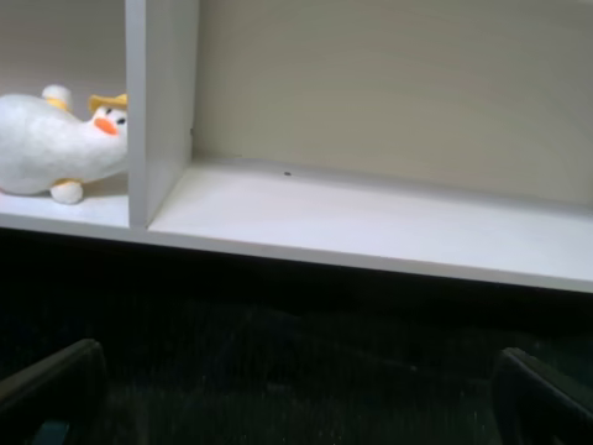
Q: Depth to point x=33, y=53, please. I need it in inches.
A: Around 17.6 in.
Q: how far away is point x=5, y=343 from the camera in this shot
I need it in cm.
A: Around 30.9 cm.
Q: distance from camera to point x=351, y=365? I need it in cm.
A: Around 34.1 cm.
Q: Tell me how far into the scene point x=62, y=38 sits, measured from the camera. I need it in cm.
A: Around 44.2 cm.
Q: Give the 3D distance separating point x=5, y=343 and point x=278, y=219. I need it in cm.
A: Around 23.8 cm.
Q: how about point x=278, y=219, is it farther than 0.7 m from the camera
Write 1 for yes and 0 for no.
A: 0
